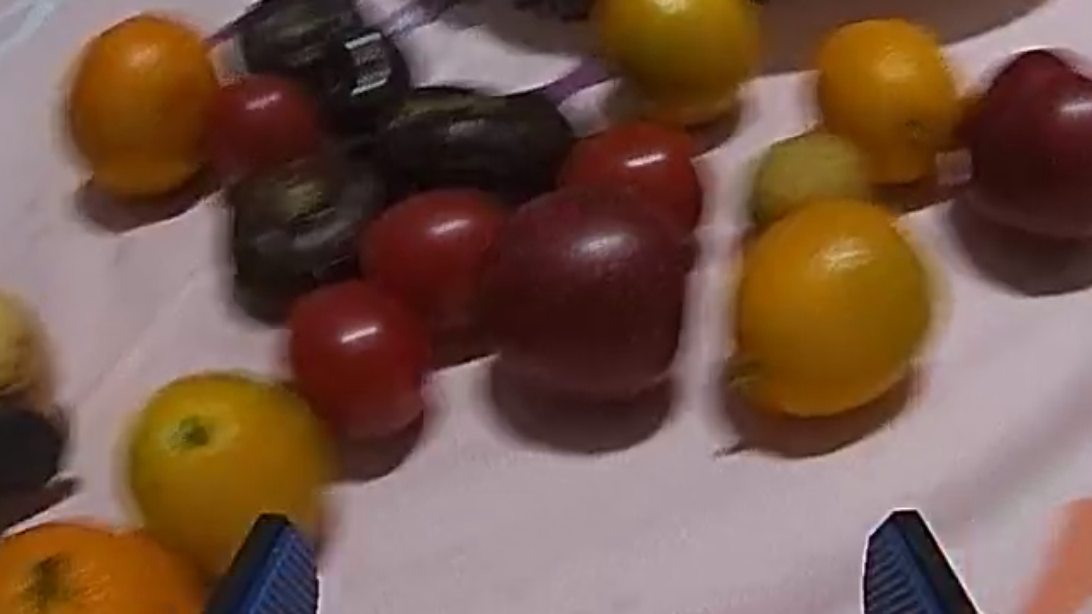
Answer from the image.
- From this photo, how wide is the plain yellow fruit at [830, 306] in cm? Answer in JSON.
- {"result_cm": 3.5}
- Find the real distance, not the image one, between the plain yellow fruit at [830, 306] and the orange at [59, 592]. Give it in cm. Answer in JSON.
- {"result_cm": 13.0}
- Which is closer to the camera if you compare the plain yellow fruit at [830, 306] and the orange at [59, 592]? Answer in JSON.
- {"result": "orange"}
